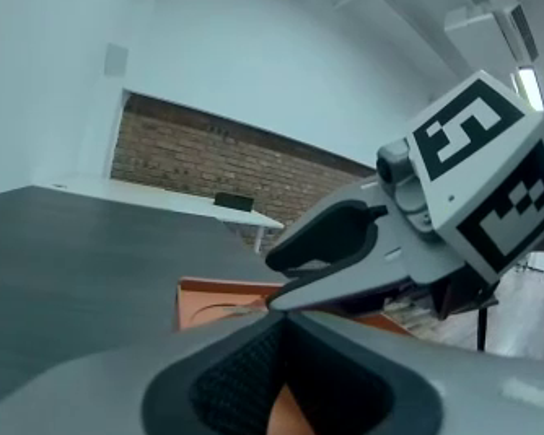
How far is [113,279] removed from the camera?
0.35 m

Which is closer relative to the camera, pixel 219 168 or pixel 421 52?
pixel 219 168

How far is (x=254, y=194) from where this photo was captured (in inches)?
83.11

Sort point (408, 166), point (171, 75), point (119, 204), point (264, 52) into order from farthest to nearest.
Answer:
point (264, 52) > point (171, 75) > point (119, 204) > point (408, 166)

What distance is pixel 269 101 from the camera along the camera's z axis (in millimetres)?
1874

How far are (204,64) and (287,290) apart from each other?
6.279 ft

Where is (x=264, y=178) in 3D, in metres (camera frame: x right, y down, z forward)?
(-0.066, -0.340, 2.123)

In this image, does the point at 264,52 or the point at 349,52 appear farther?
the point at 349,52

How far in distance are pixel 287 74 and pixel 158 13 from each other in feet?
3.67

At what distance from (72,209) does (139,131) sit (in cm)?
120.4

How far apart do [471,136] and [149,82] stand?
1886mm

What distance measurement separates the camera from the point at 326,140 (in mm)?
2201

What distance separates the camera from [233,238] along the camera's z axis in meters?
0.79

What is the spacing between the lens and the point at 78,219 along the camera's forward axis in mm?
564

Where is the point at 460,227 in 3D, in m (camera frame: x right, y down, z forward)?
(0.074, 0.005, 0.084)

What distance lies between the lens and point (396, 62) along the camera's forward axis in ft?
7.94

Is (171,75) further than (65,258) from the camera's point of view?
Yes

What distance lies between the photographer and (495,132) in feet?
0.25

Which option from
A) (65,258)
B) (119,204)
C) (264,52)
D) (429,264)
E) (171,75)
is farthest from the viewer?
(264,52)

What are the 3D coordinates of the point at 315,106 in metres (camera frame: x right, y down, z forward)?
(0.386, -0.999, 2.065)

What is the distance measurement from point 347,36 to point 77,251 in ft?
9.05

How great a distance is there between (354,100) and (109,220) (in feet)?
7.82

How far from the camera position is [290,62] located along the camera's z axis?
186.6cm
